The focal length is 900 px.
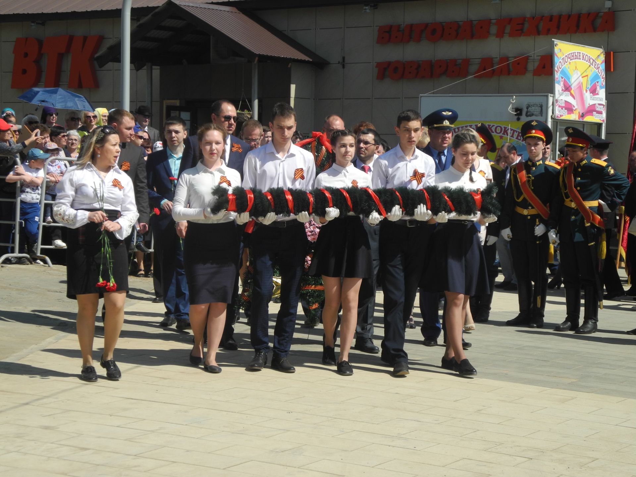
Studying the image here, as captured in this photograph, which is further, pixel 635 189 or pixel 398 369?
pixel 635 189

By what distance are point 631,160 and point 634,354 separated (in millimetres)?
4795

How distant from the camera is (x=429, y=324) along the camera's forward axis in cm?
835

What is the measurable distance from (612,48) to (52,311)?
12.1m

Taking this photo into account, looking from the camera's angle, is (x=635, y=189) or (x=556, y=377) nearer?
(x=556, y=377)

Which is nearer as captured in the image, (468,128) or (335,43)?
(468,128)

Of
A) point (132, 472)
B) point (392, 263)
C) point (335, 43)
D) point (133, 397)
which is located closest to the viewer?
point (132, 472)

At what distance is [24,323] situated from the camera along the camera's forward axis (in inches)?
333

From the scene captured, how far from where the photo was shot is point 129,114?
28.8ft

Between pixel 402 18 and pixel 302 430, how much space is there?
50.0 ft

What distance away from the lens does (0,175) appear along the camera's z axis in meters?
12.1

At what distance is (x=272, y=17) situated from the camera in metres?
20.6

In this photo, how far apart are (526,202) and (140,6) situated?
14702mm

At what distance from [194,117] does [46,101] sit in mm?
4815

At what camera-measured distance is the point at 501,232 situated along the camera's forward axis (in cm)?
990

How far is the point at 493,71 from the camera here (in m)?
18.2

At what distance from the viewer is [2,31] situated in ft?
78.5

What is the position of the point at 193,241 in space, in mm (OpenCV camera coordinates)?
(-942, 26, 6836)

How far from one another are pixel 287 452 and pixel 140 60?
16.9 m

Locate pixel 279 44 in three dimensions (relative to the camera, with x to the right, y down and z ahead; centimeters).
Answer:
(-84, -420, 1953)

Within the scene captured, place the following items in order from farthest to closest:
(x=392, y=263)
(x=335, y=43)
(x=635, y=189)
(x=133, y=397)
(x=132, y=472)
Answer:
(x=335, y=43), (x=635, y=189), (x=392, y=263), (x=133, y=397), (x=132, y=472)

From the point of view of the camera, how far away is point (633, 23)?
1669 centimetres

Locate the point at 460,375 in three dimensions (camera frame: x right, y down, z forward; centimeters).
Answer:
(110, 105, 694)
